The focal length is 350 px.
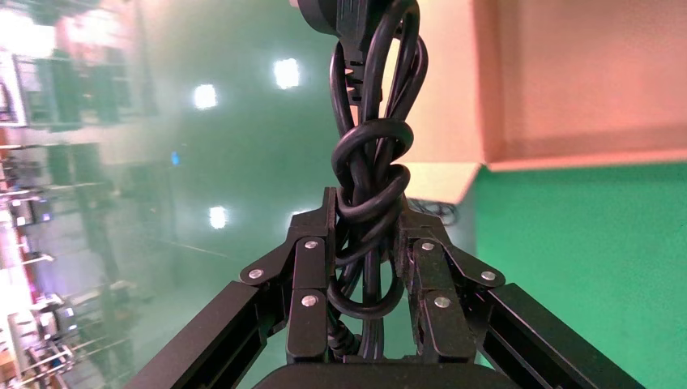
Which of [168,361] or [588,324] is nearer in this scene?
[168,361]

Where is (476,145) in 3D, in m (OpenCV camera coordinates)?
(0.140, -0.057, 0.373)

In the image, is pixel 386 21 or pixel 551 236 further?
pixel 551 236

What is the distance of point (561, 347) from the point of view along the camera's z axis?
8.5 centimetres

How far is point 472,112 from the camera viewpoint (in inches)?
14.66

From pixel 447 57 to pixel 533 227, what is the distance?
0.212m

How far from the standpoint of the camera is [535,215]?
1.288ft

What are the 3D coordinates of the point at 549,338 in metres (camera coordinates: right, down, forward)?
(0.052, 0.035, 0.088)

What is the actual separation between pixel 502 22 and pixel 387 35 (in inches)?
12.85

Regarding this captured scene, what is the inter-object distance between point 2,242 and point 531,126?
463.3cm

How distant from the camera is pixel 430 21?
1.303ft

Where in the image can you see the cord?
[369,162]

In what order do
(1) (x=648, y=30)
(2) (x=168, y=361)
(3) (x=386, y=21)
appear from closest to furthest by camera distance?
1. (2) (x=168, y=361)
2. (3) (x=386, y=21)
3. (1) (x=648, y=30)

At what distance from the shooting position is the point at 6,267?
339.4 cm

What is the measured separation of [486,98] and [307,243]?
32.9cm

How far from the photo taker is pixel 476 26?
36.2 cm

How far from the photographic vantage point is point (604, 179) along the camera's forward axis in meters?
0.349

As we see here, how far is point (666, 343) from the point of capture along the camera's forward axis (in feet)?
1.125
